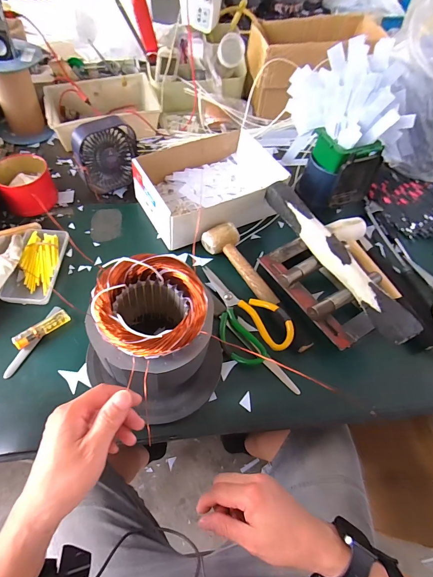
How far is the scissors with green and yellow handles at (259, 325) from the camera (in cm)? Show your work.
Opposite edges: (205, 266), (279, 350)
Real size ≈ 17.8 cm
Apparent size = √((279 − 205)² + (350 − 266)²) = 112 px
Focal length ≈ 300 px
Depth = focal length × real size ÷ apparent size = 300 × 17.8 ÷ 112 = 47.7 cm
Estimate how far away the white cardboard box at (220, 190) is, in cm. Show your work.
Opposite edges: (142, 209), (277, 161)
Real size ≈ 27.5 cm
Apparent size = √((277 − 142)² + (209 − 161)²) = 143 px
Depth = focal length × real size ÷ apparent size = 300 × 27.5 ÷ 143 = 57.7 cm
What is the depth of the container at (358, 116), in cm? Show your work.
Opposite edges: (351, 38), (350, 205)
Real size ≈ 29.8 cm
Apparent size = √((351 − 350)² + (205 − 38)²) = 167 px
Depth = focal length × real size ÷ apparent size = 300 × 29.8 ÷ 167 = 53.5 cm
